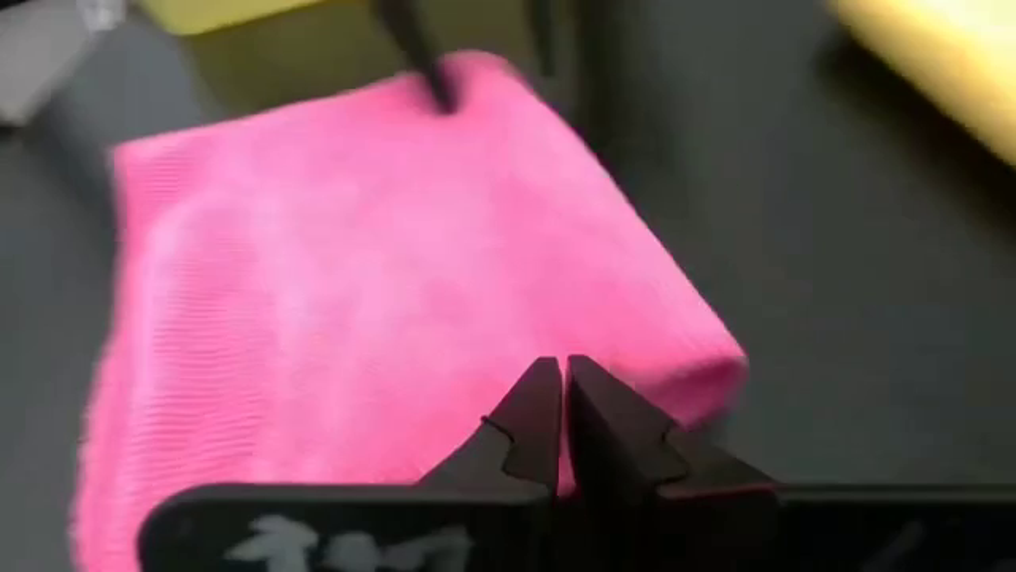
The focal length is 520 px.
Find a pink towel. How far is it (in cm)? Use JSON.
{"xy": [378, 247], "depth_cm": 15.8}
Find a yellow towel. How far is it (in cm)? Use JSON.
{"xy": [943, 40], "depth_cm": 14.2}
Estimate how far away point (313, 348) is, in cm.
14.4
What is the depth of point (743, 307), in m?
0.132
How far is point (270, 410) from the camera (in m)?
0.137
